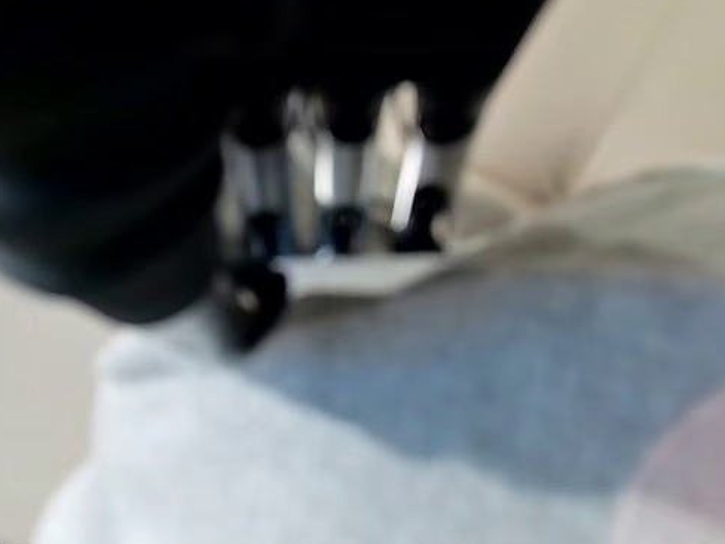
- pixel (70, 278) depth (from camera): 67 mm
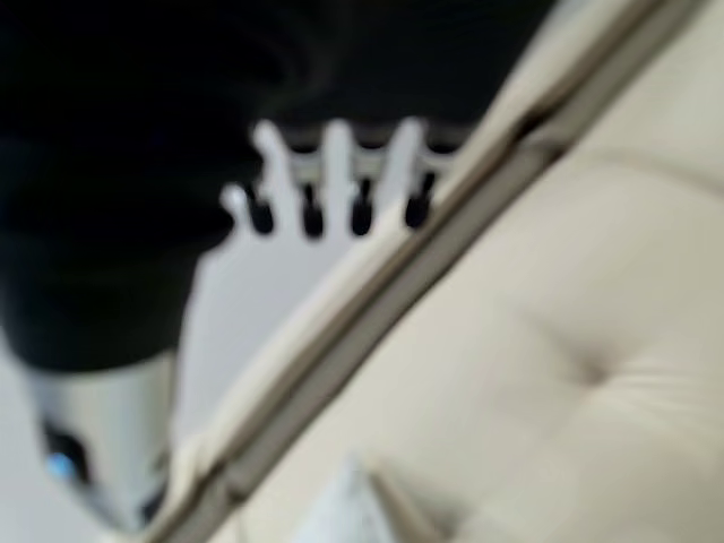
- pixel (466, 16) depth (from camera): 66 mm
